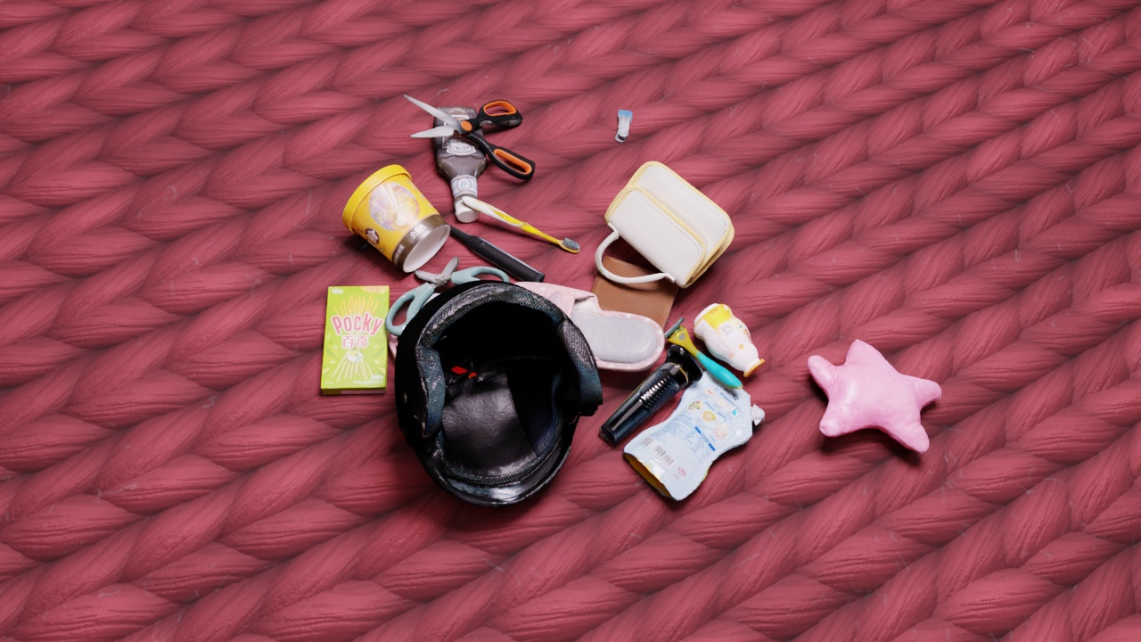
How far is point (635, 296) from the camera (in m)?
1.180
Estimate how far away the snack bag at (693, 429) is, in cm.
110.5
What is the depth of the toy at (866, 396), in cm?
113.9
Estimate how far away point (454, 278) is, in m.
1.123
